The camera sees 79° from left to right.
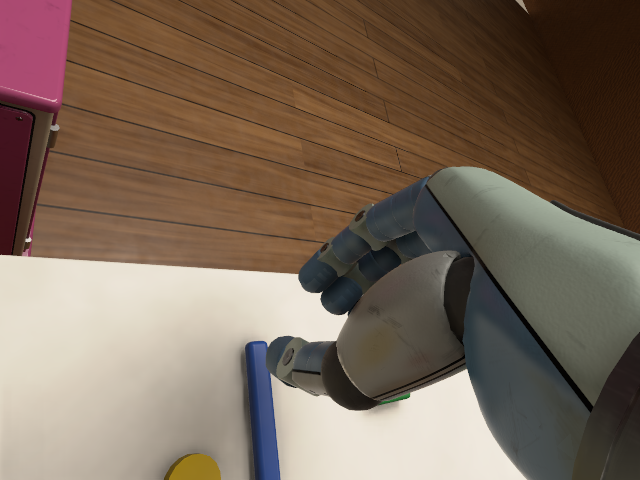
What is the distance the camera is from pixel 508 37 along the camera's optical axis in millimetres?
4229

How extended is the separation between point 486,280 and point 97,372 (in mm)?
164

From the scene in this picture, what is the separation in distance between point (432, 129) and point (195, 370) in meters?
2.246

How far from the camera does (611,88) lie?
466.0 centimetres

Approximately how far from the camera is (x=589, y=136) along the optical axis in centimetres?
478.6

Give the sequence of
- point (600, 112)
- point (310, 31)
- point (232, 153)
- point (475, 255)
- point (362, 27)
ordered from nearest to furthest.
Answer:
1. point (475, 255)
2. point (232, 153)
3. point (310, 31)
4. point (362, 27)
5. point (600, 112)

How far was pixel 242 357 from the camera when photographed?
20.7 centimetres

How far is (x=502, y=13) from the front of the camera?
4.480 metres

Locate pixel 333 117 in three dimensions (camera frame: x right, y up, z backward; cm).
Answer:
(5.7, 52.0, -164.8)

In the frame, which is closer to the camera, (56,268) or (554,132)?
(56,268)

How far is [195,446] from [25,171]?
38.0cm

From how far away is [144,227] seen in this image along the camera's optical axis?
97.1 cm

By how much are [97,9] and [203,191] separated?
604mm

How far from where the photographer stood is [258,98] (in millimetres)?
1401

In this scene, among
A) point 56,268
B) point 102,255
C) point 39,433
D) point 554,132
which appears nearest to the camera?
point 39,433

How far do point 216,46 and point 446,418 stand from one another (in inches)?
55.99

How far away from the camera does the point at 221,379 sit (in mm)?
195

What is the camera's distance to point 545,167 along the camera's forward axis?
3326 millimetres

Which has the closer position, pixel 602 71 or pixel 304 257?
pixel 304 257

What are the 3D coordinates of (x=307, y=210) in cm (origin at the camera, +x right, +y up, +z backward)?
(-4.3, 10.3, -135.1)

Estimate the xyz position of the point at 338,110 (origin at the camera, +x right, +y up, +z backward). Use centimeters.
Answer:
(8.0, 56.3, -169.1)

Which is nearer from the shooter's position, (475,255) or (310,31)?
(475,255)

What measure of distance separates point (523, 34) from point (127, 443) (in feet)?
19.430
